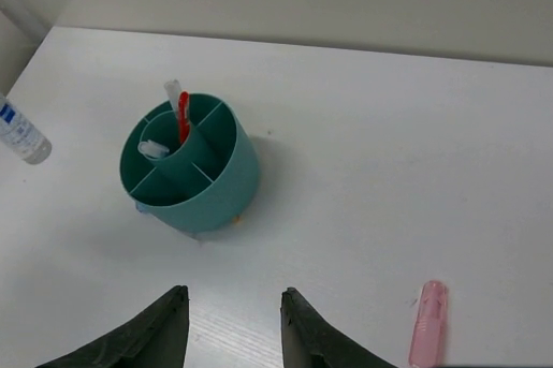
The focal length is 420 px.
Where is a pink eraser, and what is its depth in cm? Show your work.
Pixel: (432, 314)
Edges: (416, 323), (445, 327)
Apparent size = sqrt((445 - 416)^2 + (327 - 323)^2) = 29 px
Actual size: about 2.6 cm
Distance from the camera = focal length * actual size / apparent size = 420 * 2.6 / 29 = 37.7 cm
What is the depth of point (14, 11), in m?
0.82
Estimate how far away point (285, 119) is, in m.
0.55
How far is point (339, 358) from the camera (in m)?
0.08
